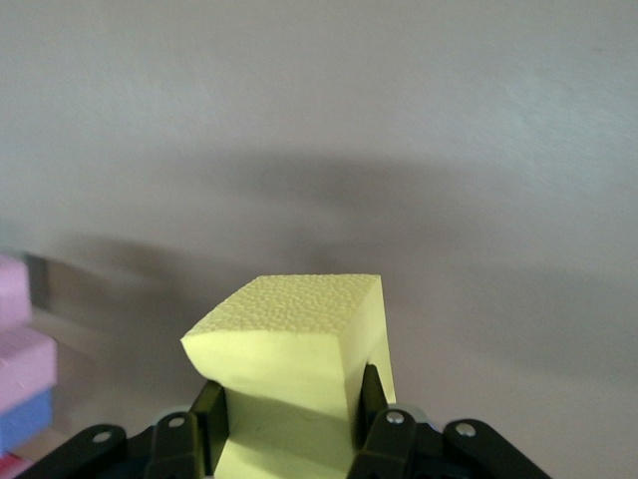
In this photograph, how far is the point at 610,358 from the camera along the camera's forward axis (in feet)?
0.888

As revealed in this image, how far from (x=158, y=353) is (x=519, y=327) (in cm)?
34.1

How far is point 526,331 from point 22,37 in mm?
519

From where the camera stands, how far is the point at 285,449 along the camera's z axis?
0.418ft

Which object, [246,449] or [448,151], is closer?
[246,449]

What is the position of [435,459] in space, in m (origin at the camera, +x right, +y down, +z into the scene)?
(0.031, 0.059, 0.103)

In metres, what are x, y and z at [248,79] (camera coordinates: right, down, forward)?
(-0.058, -0.130, 0.309)

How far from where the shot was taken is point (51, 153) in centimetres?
38.7

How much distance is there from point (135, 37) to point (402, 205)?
10.67 inches

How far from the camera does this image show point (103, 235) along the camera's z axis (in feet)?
1.273

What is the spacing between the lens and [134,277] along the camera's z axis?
1.271 ft

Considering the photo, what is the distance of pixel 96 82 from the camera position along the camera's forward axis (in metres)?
0.353

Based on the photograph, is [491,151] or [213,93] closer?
[491,151]

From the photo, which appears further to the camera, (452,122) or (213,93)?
(213,93)

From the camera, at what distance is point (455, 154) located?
0.274 meters

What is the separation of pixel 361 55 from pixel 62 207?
33.6cm

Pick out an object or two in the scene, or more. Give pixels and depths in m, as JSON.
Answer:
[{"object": "yellow cube", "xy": [290, 369], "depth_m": 0.119}]

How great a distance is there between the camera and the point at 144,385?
415 millimetres
